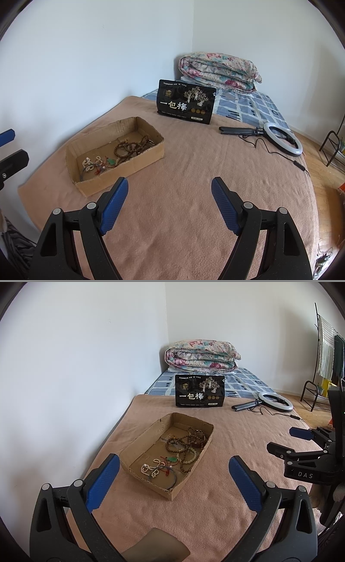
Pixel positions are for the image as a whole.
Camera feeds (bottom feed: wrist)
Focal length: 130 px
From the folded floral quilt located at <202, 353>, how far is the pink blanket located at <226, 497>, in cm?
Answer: The actual distance between the folded floral quilt located at <202, 353> and the pink blanket located at <226, 497> is close to 118.7 cm.
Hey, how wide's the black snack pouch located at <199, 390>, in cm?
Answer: The width of the black snack pouch located at <199, 390> is 15.4 cm.
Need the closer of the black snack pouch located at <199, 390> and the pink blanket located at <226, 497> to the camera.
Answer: In the depth comparison of the black snack pouch located at <199, 390> and the pink blanket located at <226, 497>, the closer one is the pink blanket.
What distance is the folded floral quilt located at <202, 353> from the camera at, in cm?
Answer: In this image, the depth of the folded floral quilt located at <202, 353> is roughly 113.0 cm.
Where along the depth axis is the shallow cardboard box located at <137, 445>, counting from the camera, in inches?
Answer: Relative to the camera, the shallow cardboard box located at <137, 445> sits at a depth of 14.6 in.
